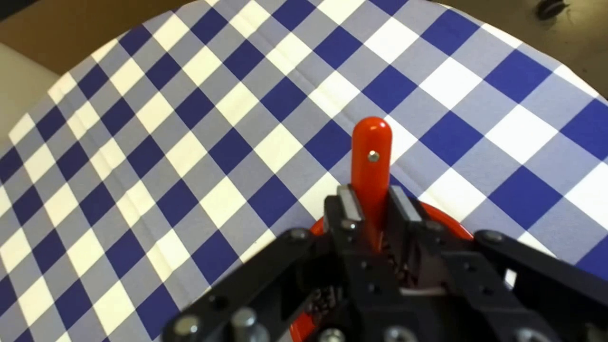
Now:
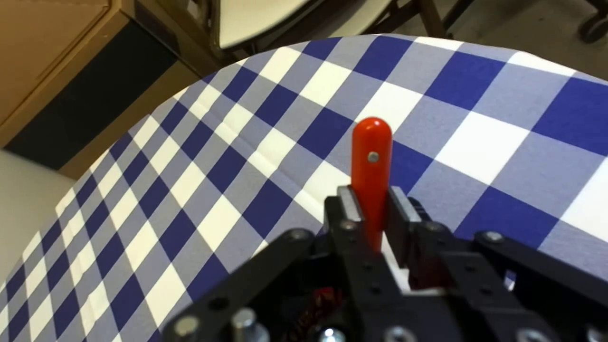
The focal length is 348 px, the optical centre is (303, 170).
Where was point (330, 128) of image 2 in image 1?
[393, 88]
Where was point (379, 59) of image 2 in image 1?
[447, 33]
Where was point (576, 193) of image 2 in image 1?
[578, 180]
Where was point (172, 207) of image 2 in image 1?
[218, 124]
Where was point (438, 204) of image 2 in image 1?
[483, 170]
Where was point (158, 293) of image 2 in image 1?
[213, 201]
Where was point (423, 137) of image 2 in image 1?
[478, 115]
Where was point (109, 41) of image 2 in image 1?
out of view
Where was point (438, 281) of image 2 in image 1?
on the gripper
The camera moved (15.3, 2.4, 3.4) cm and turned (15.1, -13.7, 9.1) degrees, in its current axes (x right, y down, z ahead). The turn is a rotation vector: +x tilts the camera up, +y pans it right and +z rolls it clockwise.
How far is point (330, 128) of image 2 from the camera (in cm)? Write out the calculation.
Same point in image 1: (393, 88)
Lens distortion: small
Without the rotation = (393, 88) rotated by (-15.1, 13.7, -9.1) degrees = (477, 157)
Shift in x = 477 − 330 = 147 px
Pixels from centre = 477 − 303 = 174 px
Depth = (focal length × move right − pixels from centre × move ahead) / shift = (348 × 15.3 − 174 × 3.4) / 147 = (5324.4 − 591.6) / 147 = 4732.8 / 147 = 32.2 cm
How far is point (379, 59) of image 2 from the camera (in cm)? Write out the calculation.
Same point in image 1: (447, 33)
Lens distortion: small
Without the rotation = (447, 33) rotated by (-15.1, 13.7, -9.1) degrees = (522, 92)
Shift in x = 522 − 379 = 143 px
Pixels from centre = 522 − 303 = 219 px
Depth = (focal length × move right − pixels from centre × move ahead) / shift = (348 × 15.3 − 219 × 3.4) / 143 = (5324.4 − 744.6) / 143 = 4579.8 / 143 = 32.0 cm
